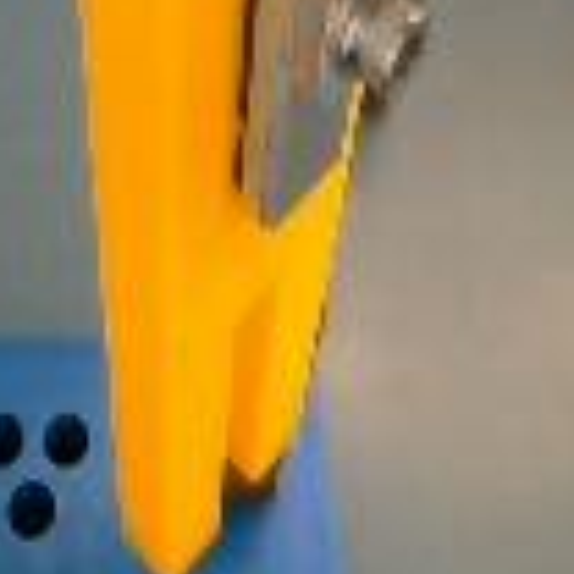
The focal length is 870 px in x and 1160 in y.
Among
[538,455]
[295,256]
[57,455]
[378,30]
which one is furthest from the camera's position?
[538,455]

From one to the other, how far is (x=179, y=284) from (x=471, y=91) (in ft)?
1.39

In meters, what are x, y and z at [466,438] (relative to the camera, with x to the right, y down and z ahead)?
(0.087, 0.056, 0.441)

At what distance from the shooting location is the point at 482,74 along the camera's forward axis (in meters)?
0.56

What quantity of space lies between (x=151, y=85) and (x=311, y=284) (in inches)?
3.14

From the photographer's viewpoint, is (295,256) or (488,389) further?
(488,389)

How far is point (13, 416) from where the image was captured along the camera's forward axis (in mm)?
345

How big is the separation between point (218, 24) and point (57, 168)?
1.179 ft

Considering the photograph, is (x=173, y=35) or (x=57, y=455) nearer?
(x=173, y=35)

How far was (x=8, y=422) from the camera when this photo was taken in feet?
1.14

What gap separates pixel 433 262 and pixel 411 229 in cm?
1.9

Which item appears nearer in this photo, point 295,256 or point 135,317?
point 135,317

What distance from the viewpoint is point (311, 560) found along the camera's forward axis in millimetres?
344

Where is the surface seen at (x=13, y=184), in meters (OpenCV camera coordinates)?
(-0.148, -0.042, 0.454)

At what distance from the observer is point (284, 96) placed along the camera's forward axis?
0.13m

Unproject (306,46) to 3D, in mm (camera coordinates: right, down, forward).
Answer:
(2, -25, 123)

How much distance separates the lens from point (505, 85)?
1.820 feet

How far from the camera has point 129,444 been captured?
197mm

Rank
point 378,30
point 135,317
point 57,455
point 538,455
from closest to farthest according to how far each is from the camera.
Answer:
point 378,30 < point 135,317 < point 57,455 < point 538,455

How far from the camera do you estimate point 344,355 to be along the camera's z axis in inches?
17.63

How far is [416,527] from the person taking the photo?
16.31 inches

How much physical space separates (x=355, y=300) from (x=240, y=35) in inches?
13.30

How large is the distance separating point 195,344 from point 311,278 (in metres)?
0.04
